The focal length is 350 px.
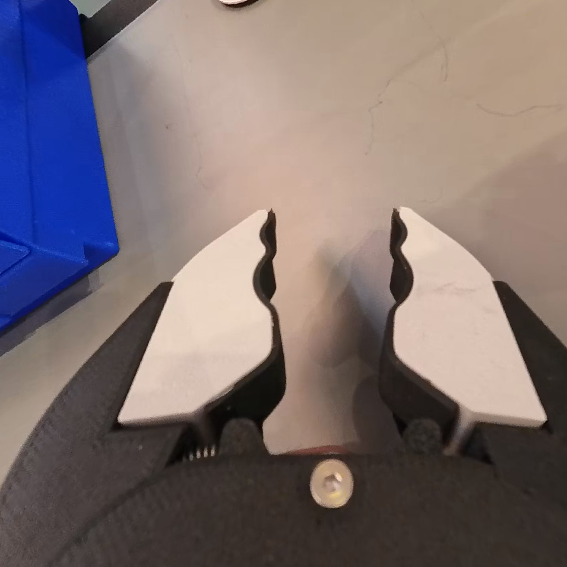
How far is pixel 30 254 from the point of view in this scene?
0.176 meters

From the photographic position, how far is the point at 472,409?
0.199 feet

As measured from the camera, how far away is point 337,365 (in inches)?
5.87

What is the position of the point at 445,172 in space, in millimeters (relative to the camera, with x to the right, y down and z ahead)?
(70, -49, 137)

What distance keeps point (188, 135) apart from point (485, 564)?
0.763 ft

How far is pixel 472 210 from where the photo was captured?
0.129 meters

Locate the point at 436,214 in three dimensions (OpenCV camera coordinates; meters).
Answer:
(0.066, -0.030, 0.136)

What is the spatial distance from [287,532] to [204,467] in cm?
1.5

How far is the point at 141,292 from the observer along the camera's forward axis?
0.214 m

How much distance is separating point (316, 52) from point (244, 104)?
5.1cm

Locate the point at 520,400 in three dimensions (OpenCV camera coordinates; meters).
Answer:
(0.044, 0.021, 0.061)

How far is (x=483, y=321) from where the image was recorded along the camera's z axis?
0.245ft

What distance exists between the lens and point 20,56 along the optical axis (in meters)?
0.223

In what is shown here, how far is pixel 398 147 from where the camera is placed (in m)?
0.149

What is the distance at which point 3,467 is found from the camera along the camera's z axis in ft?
0.790
